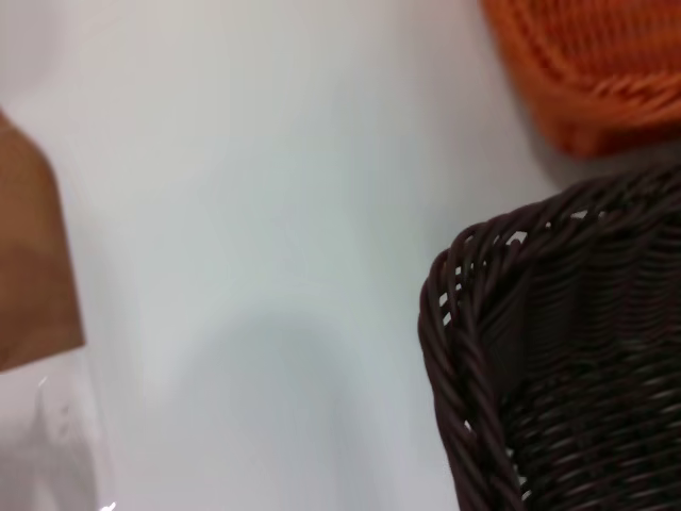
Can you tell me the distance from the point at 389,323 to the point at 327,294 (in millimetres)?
31

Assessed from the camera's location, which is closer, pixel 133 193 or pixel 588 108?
pixel 588 108

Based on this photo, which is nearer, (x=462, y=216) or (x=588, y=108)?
(x=588, y=108)

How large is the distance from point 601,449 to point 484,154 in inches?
5.45

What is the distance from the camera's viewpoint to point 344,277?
293mm

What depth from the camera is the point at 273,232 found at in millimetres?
301

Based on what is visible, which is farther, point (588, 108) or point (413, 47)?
point (413, 47)

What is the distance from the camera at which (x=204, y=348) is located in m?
0.288

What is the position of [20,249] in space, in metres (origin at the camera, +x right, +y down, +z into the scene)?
(-0.150, -0.003, 0.299)

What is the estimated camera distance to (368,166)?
12.09 inches

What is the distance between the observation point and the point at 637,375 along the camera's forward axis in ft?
0.848

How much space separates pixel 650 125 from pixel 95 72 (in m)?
0.260

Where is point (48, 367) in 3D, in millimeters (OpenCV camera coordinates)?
(-131, 49, 285)

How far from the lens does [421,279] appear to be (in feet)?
0.954

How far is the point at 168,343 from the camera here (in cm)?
28.9

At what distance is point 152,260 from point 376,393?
0.393 ft

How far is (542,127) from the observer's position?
0.925 ft

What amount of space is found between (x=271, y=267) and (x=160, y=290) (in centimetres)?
5.2

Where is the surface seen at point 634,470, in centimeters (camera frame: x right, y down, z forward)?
(10.9, 8.1, 24.7)

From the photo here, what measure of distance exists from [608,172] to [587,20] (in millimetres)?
73

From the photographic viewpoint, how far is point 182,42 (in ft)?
1.085
